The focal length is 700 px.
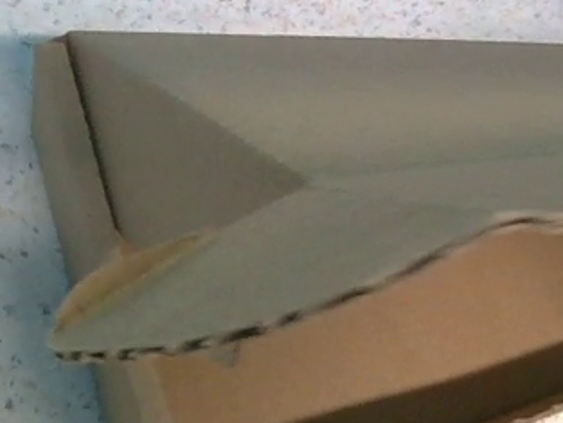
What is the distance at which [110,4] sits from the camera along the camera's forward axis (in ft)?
1.03

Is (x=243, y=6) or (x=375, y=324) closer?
(x=375, y=324)

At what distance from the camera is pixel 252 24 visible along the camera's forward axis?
339mm

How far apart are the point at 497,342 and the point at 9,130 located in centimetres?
21.3

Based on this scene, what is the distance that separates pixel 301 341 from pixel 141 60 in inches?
4.76

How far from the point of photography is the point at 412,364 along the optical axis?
280 millimetres

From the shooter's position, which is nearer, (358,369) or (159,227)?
(159,227)

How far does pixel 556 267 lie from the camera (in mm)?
336

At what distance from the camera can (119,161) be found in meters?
0.20

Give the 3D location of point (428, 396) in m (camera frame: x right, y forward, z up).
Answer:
(0.060, 0.277, -0.075)

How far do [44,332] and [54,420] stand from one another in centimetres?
2.9

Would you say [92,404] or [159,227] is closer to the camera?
[159,227]

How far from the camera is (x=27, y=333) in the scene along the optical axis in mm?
241

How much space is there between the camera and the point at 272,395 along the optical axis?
0.25 m

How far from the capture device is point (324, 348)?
269 millimetres

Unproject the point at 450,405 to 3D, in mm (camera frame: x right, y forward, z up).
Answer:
(69, 278, -80)
